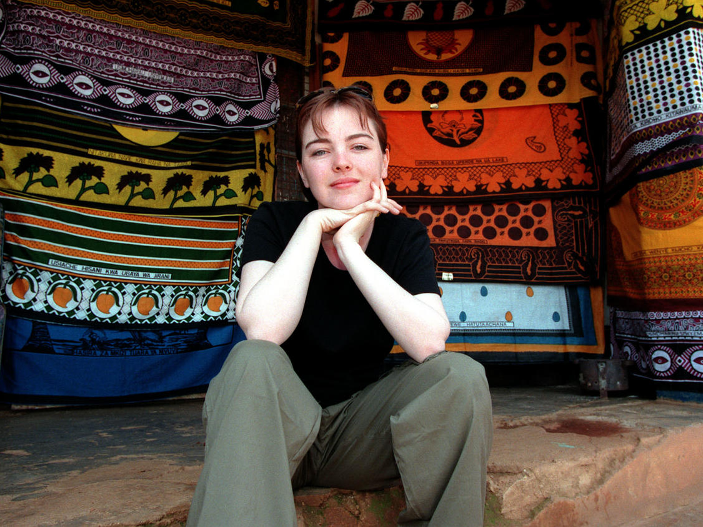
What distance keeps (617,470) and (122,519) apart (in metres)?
1.54

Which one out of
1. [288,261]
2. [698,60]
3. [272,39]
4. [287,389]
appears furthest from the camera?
[272,39]

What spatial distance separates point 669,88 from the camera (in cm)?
264

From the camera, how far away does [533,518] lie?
1537 millimetres

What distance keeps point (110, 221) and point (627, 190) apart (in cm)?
294

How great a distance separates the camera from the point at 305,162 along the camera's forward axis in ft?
5.10

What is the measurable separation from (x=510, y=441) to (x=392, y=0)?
299 cm

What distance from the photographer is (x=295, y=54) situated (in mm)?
3487

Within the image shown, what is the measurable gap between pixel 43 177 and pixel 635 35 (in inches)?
129

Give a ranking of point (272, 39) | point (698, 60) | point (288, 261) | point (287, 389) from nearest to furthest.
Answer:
point (287, 389) < point (288, 261) < point (698, 60) < point (272, 39)

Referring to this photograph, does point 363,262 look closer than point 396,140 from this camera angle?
Yes

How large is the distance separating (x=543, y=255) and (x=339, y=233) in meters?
2.40

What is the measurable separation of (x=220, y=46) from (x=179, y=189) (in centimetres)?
98

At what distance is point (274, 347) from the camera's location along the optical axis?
3.63 feet

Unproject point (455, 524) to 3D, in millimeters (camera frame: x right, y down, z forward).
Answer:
(209, 527, 1051)

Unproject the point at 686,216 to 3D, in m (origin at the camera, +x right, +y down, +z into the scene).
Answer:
(1.68, -0.24, 2.61)

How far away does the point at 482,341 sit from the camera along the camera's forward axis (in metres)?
3.35

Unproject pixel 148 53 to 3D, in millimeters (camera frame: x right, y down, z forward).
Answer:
(-1222, -1266, 3117)

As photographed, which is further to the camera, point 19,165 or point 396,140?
point 396,140

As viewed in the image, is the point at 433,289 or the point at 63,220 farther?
the point at 63,220

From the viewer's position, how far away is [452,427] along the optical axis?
3.52 feet

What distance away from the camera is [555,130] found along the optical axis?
3458 mm

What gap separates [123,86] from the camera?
3.01 meters
